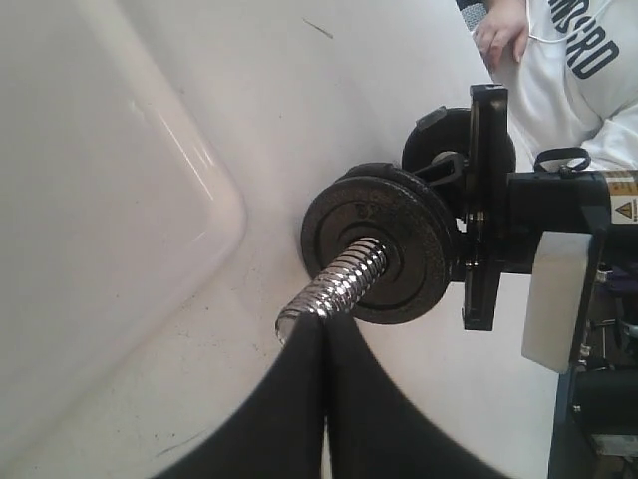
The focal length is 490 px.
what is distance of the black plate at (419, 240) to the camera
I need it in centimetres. 25.7 cm.
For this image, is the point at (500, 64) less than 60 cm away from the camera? No.
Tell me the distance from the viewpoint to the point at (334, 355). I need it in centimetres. 9.4 cm.
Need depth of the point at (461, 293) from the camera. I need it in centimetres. 44.8 cm.
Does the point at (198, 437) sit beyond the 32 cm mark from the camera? No.
